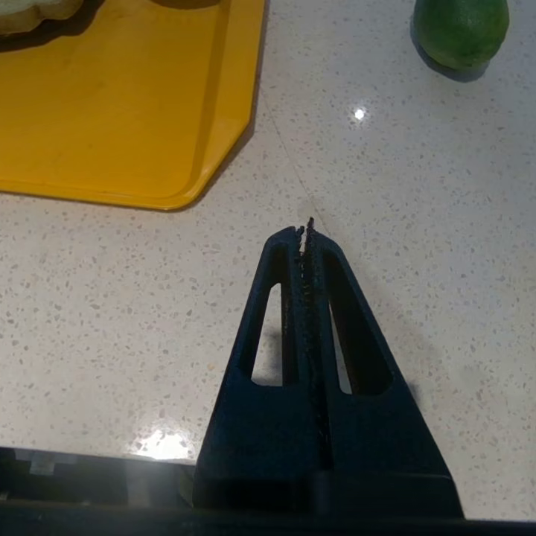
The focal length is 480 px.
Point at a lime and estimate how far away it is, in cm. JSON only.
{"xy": [461, 27], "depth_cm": 33.0}
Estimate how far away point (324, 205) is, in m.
0.326
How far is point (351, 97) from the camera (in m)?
0.349
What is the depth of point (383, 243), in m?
0.323
